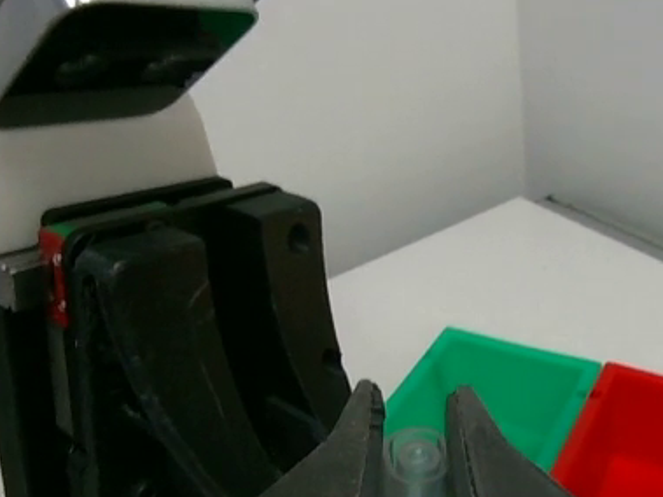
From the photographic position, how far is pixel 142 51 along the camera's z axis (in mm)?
132

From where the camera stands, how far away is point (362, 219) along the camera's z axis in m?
0.870

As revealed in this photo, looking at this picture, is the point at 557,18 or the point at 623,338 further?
the point at 557,18

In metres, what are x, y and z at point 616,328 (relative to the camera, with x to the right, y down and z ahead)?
(0.253, 0.070, 0.582)

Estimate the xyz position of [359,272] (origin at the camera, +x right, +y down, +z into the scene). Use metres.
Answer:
(0.032, 0.026, 0.758)

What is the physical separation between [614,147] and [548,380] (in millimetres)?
436

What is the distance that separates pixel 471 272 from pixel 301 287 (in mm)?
567

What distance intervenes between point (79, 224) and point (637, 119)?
0.724 metres

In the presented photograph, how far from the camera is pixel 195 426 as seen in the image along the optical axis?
0.450 feet

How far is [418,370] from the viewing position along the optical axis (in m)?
0.460

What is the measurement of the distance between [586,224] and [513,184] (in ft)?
0.608

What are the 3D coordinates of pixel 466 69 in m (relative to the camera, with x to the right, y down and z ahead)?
(0.169, -0.223, 0.859)

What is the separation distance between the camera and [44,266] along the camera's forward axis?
14.0 cm

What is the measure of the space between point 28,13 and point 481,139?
2.742 ft

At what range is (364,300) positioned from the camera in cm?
70.8

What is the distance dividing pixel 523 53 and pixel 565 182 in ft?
0.574

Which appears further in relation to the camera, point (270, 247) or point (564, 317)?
point (564, 317)

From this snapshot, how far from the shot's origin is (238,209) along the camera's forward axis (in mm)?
161

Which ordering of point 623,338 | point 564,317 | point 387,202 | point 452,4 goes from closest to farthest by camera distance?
point 623,338 → point 564,317 → point 452,4 → point 387,202

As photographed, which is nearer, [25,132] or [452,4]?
[25,132]

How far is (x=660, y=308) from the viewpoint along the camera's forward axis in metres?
0.595

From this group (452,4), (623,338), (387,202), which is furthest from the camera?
(387,202)

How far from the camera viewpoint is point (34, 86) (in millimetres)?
129
